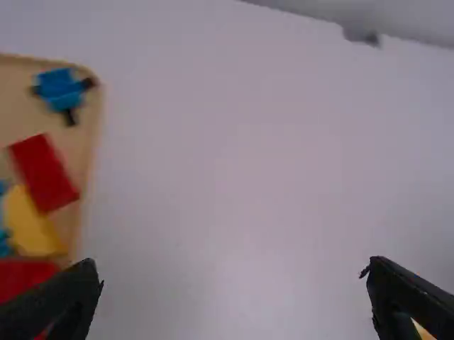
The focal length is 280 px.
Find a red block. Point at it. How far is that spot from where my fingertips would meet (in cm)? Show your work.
Where the fingertips would meet: pixel (234, 273), depth ≈ 9.5 cm
Red block: pixel (45, 172), depth ≈ 24.0 cm
Ahead = object depth - fingertip depth = 24.0 - 9.5 = 14.5 cm
Right of the fingertips ≈ -16.5 cm
Down from the fingertips ≈ -3.5 cm
Total distance = √(ahead² + right² + down²) = √(14.5² + (-16.5)² + (-3.5)²) = 22.2 cm
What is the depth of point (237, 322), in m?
0.258
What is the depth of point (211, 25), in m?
0.372
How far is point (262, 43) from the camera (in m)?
0.382
